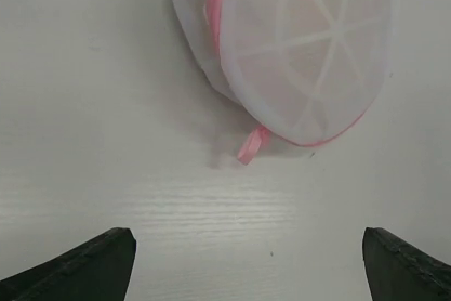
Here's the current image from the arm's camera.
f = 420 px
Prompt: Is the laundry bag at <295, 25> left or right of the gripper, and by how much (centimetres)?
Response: Right by 2.7 centimetres.

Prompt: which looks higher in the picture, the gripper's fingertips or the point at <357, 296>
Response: The gripper's fingertips.

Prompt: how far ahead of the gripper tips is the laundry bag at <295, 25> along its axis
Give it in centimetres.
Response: 16.9 centimetres.

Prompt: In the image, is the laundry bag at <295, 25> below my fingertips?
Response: No.

